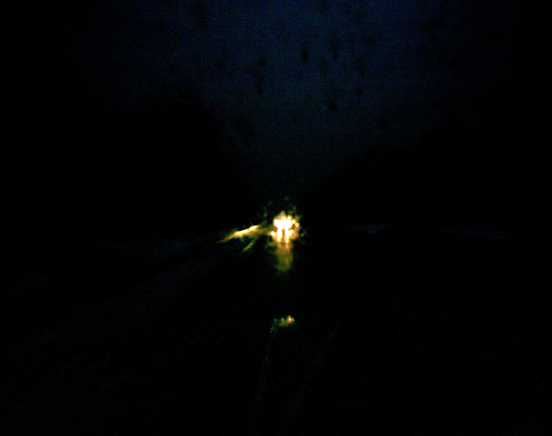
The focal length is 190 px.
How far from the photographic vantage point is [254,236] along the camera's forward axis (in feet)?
55.7

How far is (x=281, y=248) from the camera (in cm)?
1112

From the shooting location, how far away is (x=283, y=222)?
3245 cm

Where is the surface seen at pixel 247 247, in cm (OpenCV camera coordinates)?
(-179, 160, 1159)

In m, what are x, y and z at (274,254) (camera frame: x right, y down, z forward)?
(-0.14, 1.64, 9.42)

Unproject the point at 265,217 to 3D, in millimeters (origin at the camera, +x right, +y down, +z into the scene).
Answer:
(-3472, -685, 60187)

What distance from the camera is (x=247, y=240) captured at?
537 inches

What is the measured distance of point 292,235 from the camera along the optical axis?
756 inches

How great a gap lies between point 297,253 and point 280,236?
9.26 m

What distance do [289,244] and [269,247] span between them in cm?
214

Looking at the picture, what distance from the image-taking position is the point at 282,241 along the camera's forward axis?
47.6 ft

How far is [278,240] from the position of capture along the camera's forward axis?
1570cm

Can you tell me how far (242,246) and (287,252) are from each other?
294cm

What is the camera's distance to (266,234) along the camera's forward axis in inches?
783

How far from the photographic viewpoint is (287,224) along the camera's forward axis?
1276 inches
